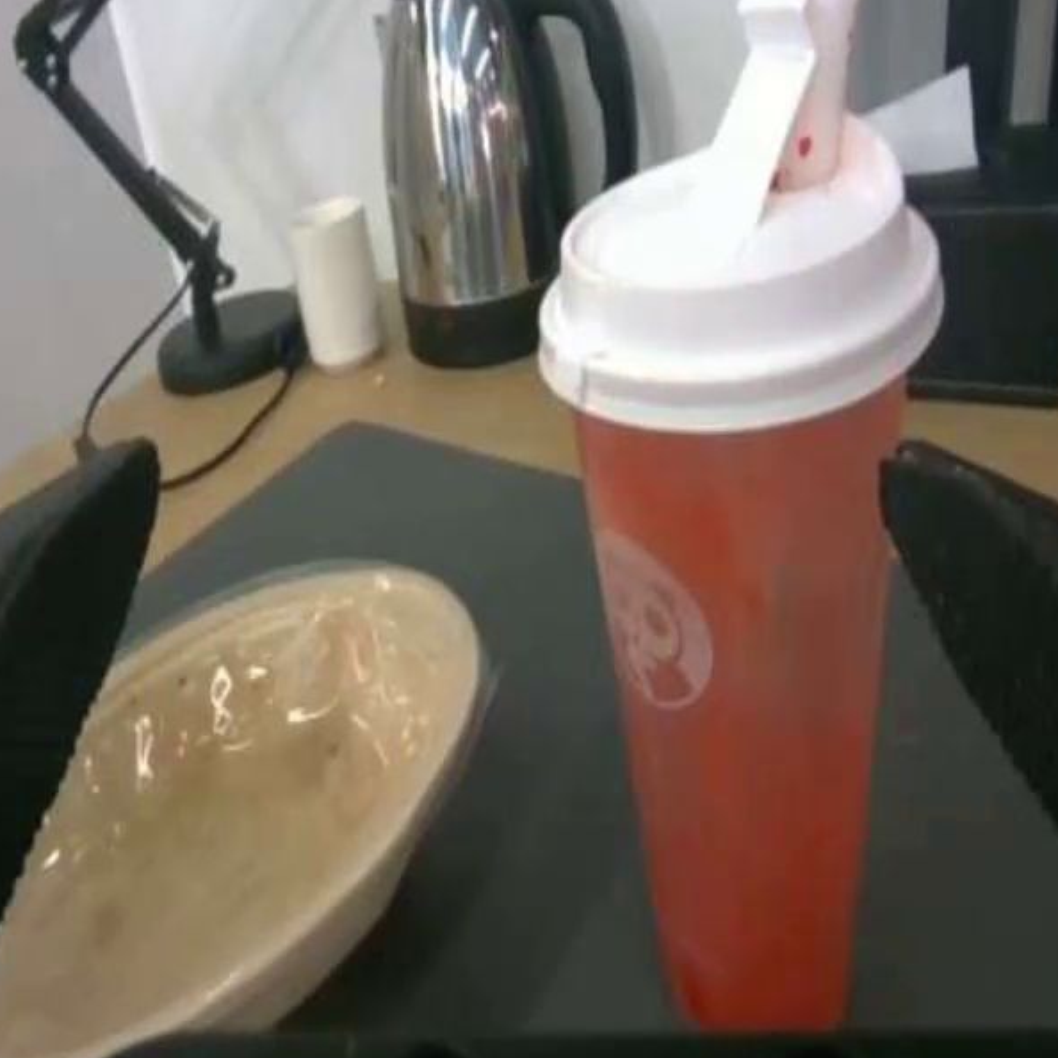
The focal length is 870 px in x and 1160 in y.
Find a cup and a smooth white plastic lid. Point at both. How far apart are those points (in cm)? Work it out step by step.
Cup: at (731, 382), depth ≈ 16.6 cm
Smooth white plastic lid: at (677, 333), depth ≈ 17.4 cm
Difference across the image ≈ 1.1 cm
Depth difference = 17.4 − 16.6 = 0.8 cm
Distance = √(difference across the image² + depth difference²) = √(1.1² + 0.8²) = 1.4 cm
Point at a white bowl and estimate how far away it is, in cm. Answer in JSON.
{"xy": [268, 752], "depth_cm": 35.2}
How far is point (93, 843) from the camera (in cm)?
32.3
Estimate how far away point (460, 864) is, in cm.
33.7
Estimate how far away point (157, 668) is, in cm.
35.0
